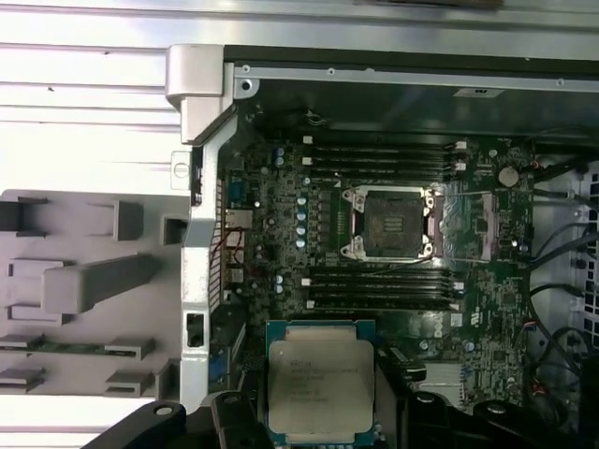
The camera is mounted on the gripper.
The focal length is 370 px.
The distance from the camera to the spot at [503, 263] is 37 cm.
Weighing the spot at [466, 351] against the spot at [178, 60] for camera distance, the nearer is the spot at [178, 60].
Along the camera's viewing axis, the spot at [284, 193] is 37 cm out.
The range from the camera to the spot at [80, 137] is 38 cm.
From the look of it, the spot at [3, 317] is 37 cm from the camera.
Straight-line distance, the spot at [284, 193] to the spot at [466, 351]: 24 cm.
Measured from the camera, the spot at [115, 33] is 38 cm away.
In the real scene, the spot at [115, 33] and the spot at [3, 317] are separated by 31 cm, point to point.
